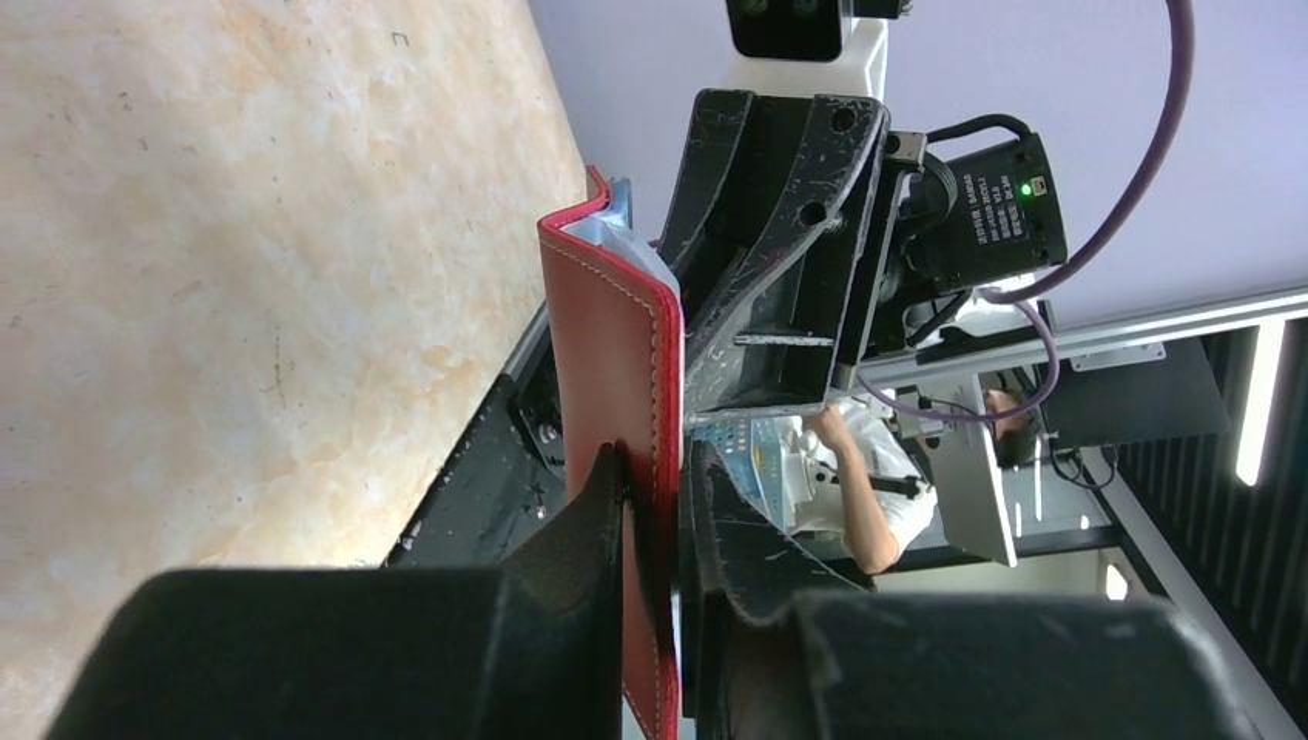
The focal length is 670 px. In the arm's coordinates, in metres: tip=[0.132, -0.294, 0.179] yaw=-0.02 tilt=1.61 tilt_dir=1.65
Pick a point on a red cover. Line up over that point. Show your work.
Red cover: pixel (614, 309)
Spot straight below the gripper: (118, 577)
Error right in the picture ≈ -0.043 m (measured in the arm's xy plane; from this camera angle, the point appears right of the landing spot)
Error up in the picture ≈ -0.001 m
Picture right, in the arm's axes = (cos(yaw), sin(yaw)) = (cos(-0.02), sin(-0.02)) = (1.000, -0.020)
Picture up, in the arm's axes = (-sin(yaw), cos(yaw)) = (0.020, 1.000)
Move = error right * picture right + error up * picture up = -0.043 * (1.000, -0.020) + (-0.001) * (0.020, 1.000) = (-0.043, 0.000) m
New position = tip + move = (0.132, -0.294) + (-0.043, 0.000) = (0.089, -0.294) m
Distance to move = sqrt((-0.043)^2 + 0.000^2) = 0.043 m
Lined up already (within 0.02 m)? 0.043 >= 0.02, so no
